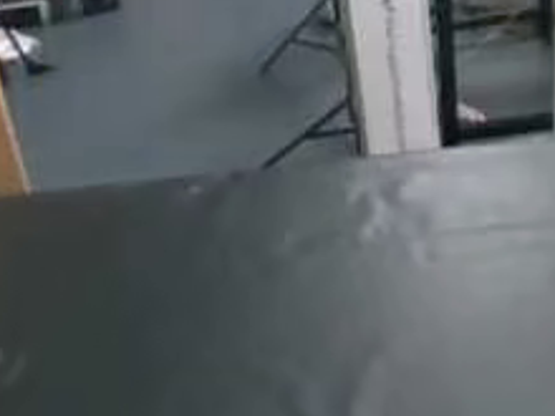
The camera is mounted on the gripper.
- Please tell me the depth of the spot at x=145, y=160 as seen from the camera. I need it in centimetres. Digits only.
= 293.0
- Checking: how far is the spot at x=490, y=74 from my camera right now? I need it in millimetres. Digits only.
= 3058
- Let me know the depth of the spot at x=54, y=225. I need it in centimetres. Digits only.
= 62.0
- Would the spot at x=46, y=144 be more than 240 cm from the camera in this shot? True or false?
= true
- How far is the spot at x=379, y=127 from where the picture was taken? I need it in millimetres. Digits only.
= 1366
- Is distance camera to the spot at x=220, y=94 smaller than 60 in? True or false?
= false
